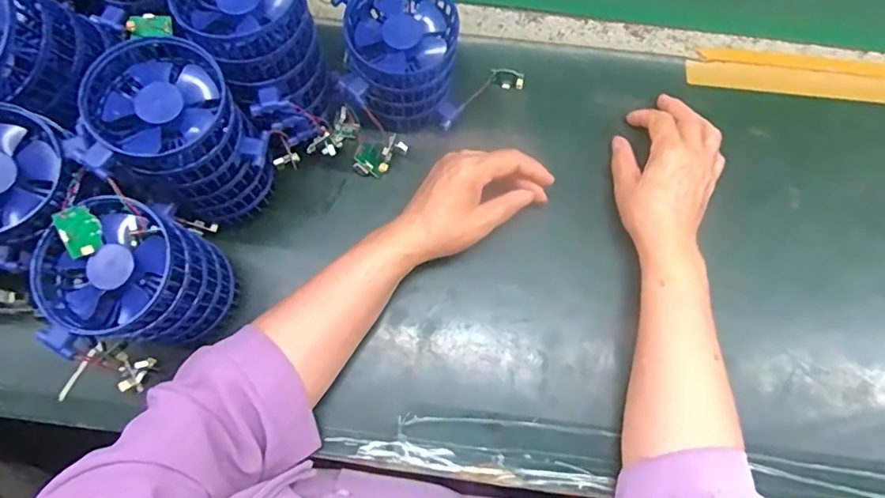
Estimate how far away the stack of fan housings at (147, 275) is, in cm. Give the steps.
Opposite edges: (29, 272), (234, 272)
True size ~ 15.5 cm
Size in pixels = 234 - 29 = 205 px
Focal length ~ 560 px
Distance from the camera = focal length * true size / size in pixels = 560 * 15.5 / 205 = 42.3 cm
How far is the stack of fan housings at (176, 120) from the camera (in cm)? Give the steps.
Opposite edges: (84, 158), (269, 156)
True size ~ 14.7 cm
Size in pixels = sqrt((269 - 84)**2 + (158 - 156)**2) = 185 px
Distance from the camera = focal length * true size / size in pixels = 560 * 14.7 / 185 = 44.5 cm
